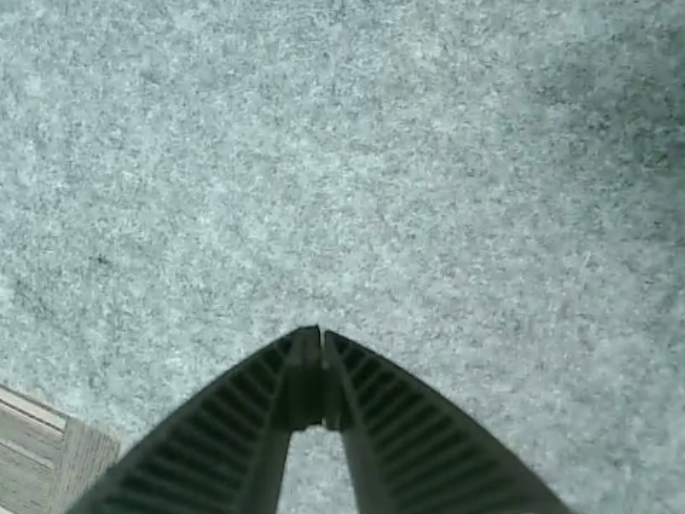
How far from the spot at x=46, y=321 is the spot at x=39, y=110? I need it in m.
0.095 m
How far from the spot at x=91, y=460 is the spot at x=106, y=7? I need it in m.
1.129 m
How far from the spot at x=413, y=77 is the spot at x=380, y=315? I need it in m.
0.091 m
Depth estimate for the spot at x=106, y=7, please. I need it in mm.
263 mm
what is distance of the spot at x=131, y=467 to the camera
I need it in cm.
9.3 cm
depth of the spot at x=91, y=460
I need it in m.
1.218 m
